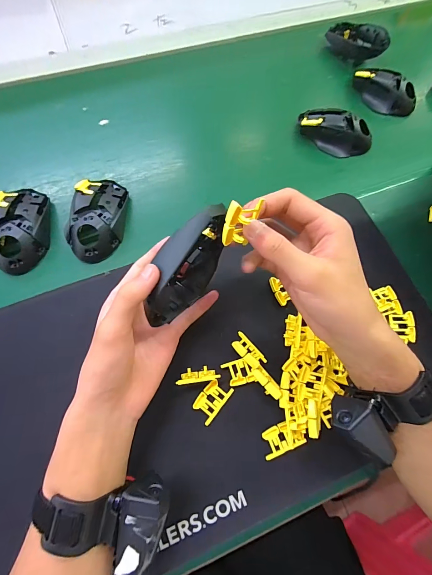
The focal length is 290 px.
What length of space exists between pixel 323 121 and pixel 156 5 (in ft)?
1.474

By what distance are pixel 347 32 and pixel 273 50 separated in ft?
0.448

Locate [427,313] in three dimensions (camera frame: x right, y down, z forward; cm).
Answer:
(26.1, 3.2, 35.4)

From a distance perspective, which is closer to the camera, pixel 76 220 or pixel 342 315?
pixel 342 315

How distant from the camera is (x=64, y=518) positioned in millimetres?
208

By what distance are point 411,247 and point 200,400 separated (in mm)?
337

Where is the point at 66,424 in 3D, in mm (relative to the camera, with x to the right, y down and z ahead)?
(-119, 109, 228)

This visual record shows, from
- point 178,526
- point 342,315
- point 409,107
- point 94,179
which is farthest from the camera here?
point 409,107

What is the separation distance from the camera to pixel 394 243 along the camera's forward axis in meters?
0.385

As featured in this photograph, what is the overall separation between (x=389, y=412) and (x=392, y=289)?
0.159 m

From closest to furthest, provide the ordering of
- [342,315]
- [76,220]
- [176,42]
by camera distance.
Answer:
[342,315]
[76,220]
[176,42]

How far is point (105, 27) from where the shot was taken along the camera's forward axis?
54.1cm

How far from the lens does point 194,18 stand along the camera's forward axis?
0.568 metres

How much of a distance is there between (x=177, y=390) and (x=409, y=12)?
1016 mm

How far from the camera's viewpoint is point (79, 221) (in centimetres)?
34.7

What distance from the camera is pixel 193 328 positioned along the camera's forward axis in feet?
1.057

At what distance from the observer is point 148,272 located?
21.7cm

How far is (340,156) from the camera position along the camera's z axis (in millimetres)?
441

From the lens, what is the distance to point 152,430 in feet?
0.940

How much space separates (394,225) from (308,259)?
10.40 inches

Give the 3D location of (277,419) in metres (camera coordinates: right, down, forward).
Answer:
(0.064, 0.138, 0.298)

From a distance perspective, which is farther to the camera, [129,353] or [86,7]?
[86,7]

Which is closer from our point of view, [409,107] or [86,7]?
[409,107]
